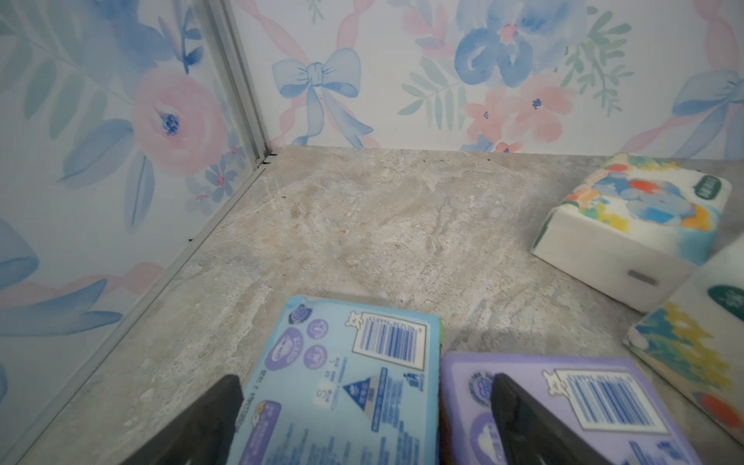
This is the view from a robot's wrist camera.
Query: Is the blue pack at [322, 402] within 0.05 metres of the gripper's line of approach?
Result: yes
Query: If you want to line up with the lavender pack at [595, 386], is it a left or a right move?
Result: right
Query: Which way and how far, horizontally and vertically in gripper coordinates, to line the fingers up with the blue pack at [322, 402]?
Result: 0.020 metres left and 0.027 metres down
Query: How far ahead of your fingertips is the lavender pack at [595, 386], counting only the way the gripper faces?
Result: 0.014 metres
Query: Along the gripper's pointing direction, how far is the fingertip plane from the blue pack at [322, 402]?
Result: 0.011 metres
